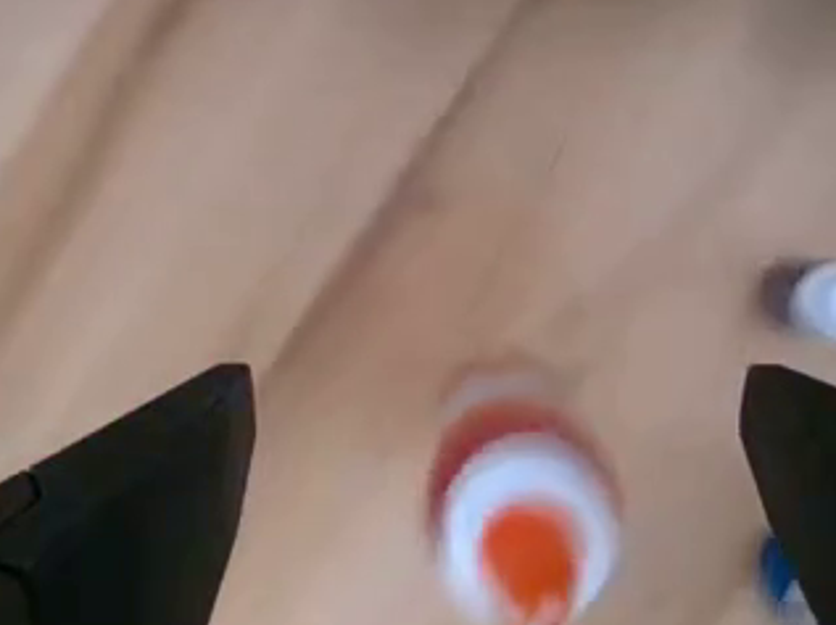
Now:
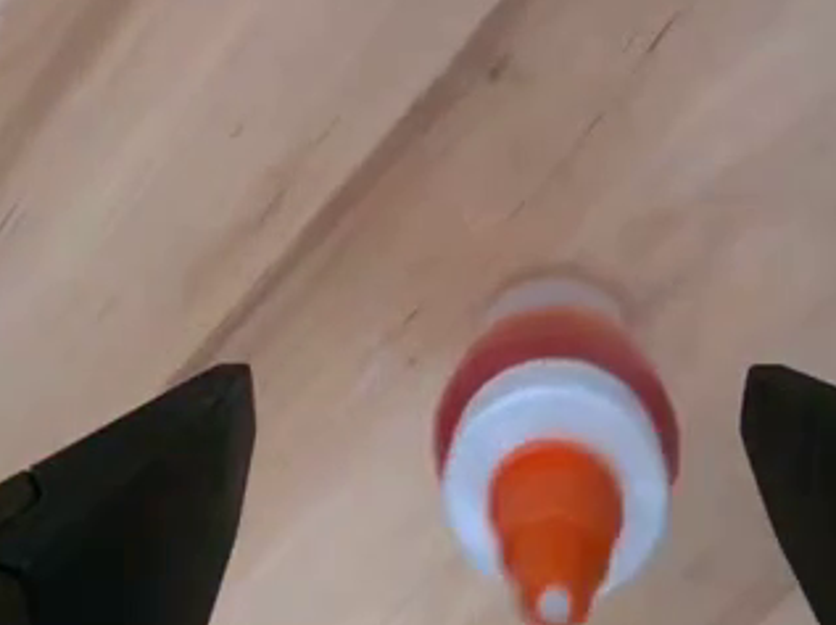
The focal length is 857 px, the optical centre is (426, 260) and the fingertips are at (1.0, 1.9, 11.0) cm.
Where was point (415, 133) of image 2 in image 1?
[365, 262]
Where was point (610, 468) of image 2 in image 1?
[573, 518]
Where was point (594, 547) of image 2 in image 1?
[565, 582]
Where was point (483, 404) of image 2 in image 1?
[467, 477]
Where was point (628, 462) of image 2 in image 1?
[586, 513]
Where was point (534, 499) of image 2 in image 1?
[516, 550]
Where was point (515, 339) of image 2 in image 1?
[486, 419]
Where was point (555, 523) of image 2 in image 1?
[533, 568]
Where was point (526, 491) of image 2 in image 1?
[509, 544]
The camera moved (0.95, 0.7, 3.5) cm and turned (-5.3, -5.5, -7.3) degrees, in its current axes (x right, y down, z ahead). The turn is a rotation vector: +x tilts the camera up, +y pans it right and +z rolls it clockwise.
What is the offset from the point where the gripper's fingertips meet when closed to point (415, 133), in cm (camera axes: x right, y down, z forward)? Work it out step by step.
Same point in image 1: (365, 262)
Lens distortion: small
Without the rotation = (365, 262) rotated by (5.3, 5.5, 7.3) degrees = (452, 180)
Shift in y = 180 - 133 = 47 px
Pixels from centre = 180 - 260 = -80 px
Depth = (focal length × move down - pixels from centre × move ahead) / shift = (857 × 0.7 - (-80) × 3.5) / 47 = (599.9 - (-280)) / 47 = 879.9 / 47 = 18.7 cm
Right of the camera = (x - centre x) × depth / focal length = (415 - 426) × 18.7 / 857 = -0.2 cm
Down from the camera = (y - centre y) × depth / focal length = (133 - 260) × 18.7 / 857 = -2.8 cm
From the fingertips = (right, down, depth) - fingertips = (-0.2, -2.8, 18.7) - (1.0, 1.9, 11.0) = (-1.2, -4.7, 7.7) cm
Between the fingers? no
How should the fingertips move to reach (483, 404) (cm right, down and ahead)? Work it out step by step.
Same point in image 1: (467, 477)
Lens distortion: small
Without the rotation = (467, 477) rotated by (5.3, 5.5, 7.3) degrees = (526, 404)
Shift in x = 526 - 483 = 43 px
Pixels from centre = 526 - 426 = 100 px
Depth = (focal length × move right - pixels from centre × move ahead) / shift = (857 × 0.95 - 100 × 3.5) / 43 = (814.15 - 350) / 43 = 464.15 / 43 = 10.8 cm
Right of the camera = (x - centre x) × depth / focal length = (483 - 426) × 10.8 / 857 = 0.7 cm
Down from the camera = (y - centre y) × depth / focal length = (404 - 260) × 10.8 / 857 = 1.8 cm
From the fingertips = (right, down, depth) - fingertips = (0.7, 1.8, 10.8) - (1.0, 1.9, 11.0) = (-0.3, -0.1, -0.2) cm
Between the fingers? yes
